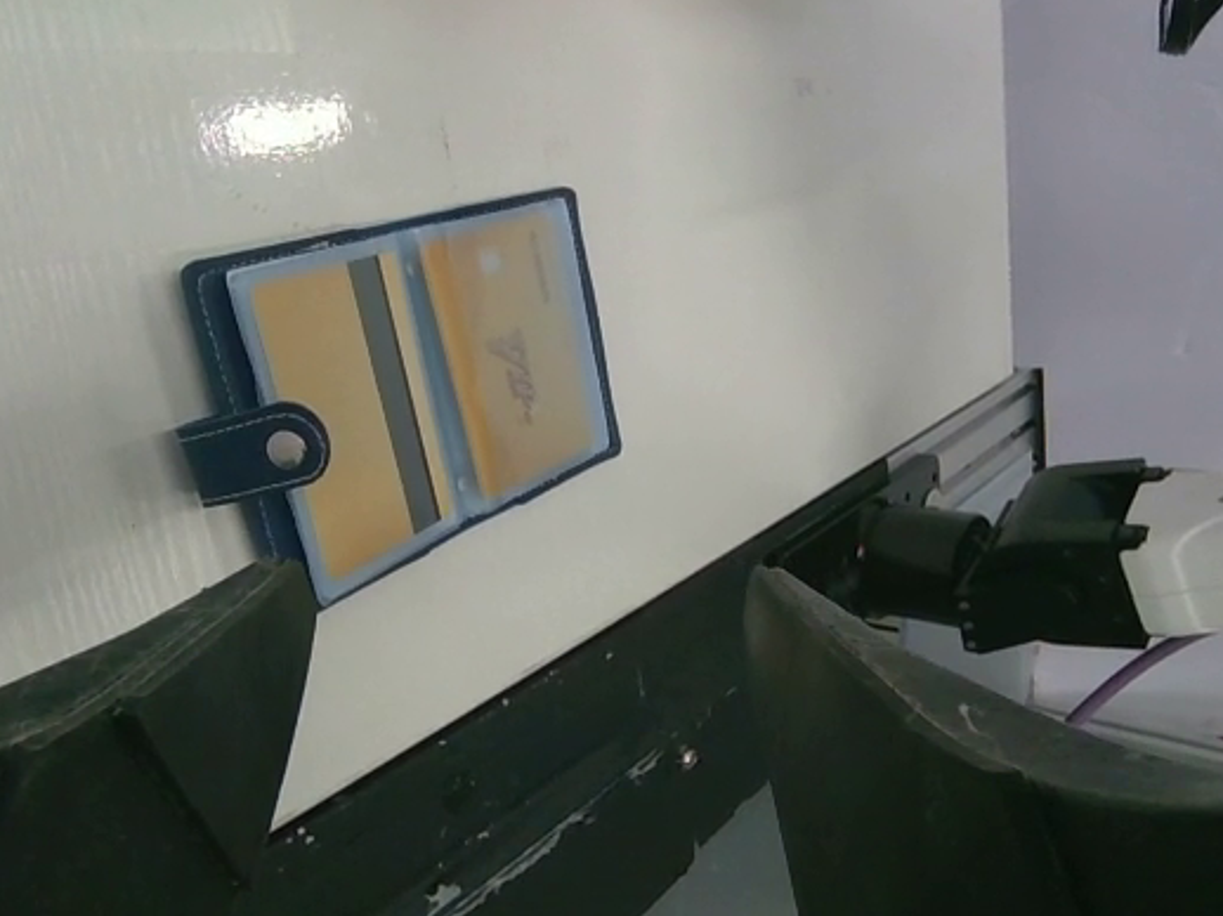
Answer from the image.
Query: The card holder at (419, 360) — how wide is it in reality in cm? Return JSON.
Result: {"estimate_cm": 9.9}
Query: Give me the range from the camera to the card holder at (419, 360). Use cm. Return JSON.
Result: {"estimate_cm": 28.5}
